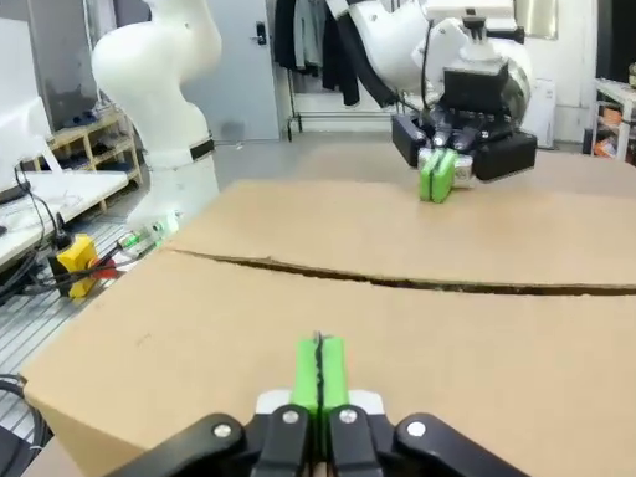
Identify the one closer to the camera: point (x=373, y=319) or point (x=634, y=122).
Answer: point (x=373, y=319)
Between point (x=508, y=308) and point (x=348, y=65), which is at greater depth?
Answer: point (x=348, y=65)
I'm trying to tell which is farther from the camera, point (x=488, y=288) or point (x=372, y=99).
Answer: point (x=372, y=99)
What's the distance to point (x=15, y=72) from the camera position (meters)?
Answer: around 0.891 m
